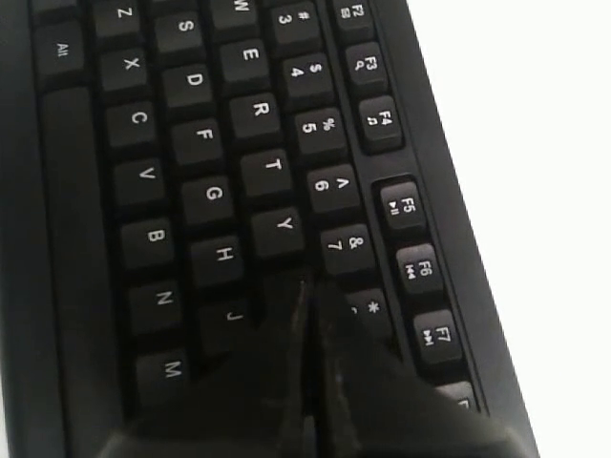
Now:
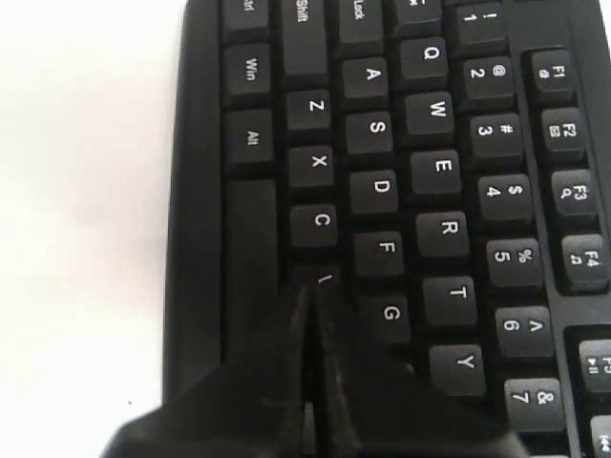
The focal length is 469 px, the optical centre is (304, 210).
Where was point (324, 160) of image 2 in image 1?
[136, 62]
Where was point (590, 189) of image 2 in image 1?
[379, 59]
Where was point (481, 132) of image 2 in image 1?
[282, 21]
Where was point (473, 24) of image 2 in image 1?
out of view
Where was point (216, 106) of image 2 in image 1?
[25, 25]
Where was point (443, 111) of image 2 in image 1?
[246, 5]
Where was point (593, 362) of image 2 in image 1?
[394, 204]
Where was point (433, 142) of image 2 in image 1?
[240, 35]
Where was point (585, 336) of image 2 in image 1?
[386, 184]
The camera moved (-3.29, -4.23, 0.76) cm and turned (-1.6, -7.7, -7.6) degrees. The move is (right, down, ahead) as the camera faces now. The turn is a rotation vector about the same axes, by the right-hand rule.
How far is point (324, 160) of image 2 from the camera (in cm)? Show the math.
Same point in image 1: (136, 62)
Lens distortion: small
Corrected for the turn = (136, 62) rotated by (1.6, 7.7, 7.6) degrees = (224, 37)
Shift in y = 37 - 160 = -123 px
Pixels from centre = 37 - 210 = -173 px
Depth = (focal length · move down - pixels from centre · move ahead) / shift = (469 · (-4.23) - (-173) · 0.76) / (-123) = (-1983.87 - (-131.48)) / (-123) = -1852.39 / (-123) = 15.1 cm
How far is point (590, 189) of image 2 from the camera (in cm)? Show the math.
Same point in image 1: (379, 59)
Lens distortion: small
Corrected for the turn = (379, 59) rotated by (1.6, 7.7, 7.6) degrees = (468, 55)
Shift in y = 55 - 189 = -134 px
Pixels from centre = 55 - 210 = -155 px
Depth = (focal length · move down - pixels from centre · move ahead) / shift = (469 · (-4.23) - (-155) · 0.76) / (-134) = (-1983.87 - (-117.8)) / (-134) = -1866.07 / (-134) = 13.9 cm
